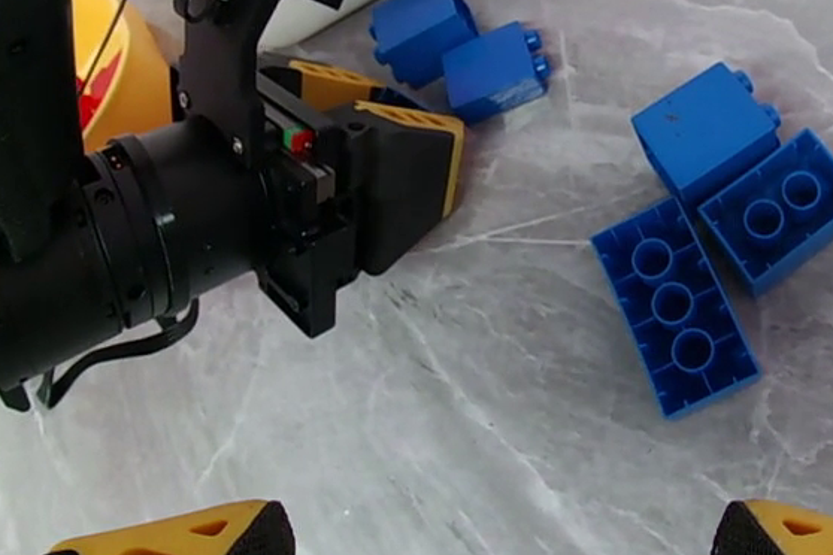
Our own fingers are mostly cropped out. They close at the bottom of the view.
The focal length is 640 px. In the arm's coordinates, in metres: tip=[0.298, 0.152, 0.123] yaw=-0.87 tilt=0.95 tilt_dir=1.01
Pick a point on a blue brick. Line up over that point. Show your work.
Blue brick: at (675, 305)
Where the gripper would land: (643, 503)
Offset right in the image ≈ 0.017 m
Offset up in the image ≈ 0.062 m
Image right, in the arm's axes = (cos(yaw), sin(yaw)) = (cos(-0.87), sin(-0.87)) = (0.645, -0.764)
Image up, in the arm's axes = (-sin(yaw), cos(yaw)) = (0.764, 0.645)
Move = offset right * image right + offset up * image up = 0.017 * (0.645, -0.764) + 0.062 * (0.764, 0.645) = (0.058, 0.027) m
Goal = tip + move = (0.298, 0.152) + (0.058, 0.027) = (0.356, 0.179) m
Distance to move = sqrt(0.058^2 + 0.027^2) = 0.064 m
Already lined up (within 0.02 m)? 0.064 >= 0.02, so no
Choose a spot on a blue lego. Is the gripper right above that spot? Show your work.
Blue lego: at (708, 132)
Where the gripper would land: (643, 503)
Offset right in the image ≈ 0.036 m
Offset up in the image ≈ 0.111 m
Image right, in the arm's axes = (cos(yaw), sin(yaw)) = (cos(-0.87), sin(-0.87)) = (0.645, -0.764)
Image up, in the arm's axes = (-sin(yaw), cos(yaw)) = (0.764, 0.645)
Move = offset right * image right + offset up * image up = 0.036 * (0.645, -0.764) + 0.111 * (0.764, 0.645) = (0.108, 0.044) m
Goal = tip + move = (0.298, 0.152) + (0.108, 0.044) = (0.406, 0.196) m
Distance to move = sqrt(0.108^2 + 0.044^2) = 0.117 m
Lined up (within 0.02 m)? 0.117 >= 0.02, so no
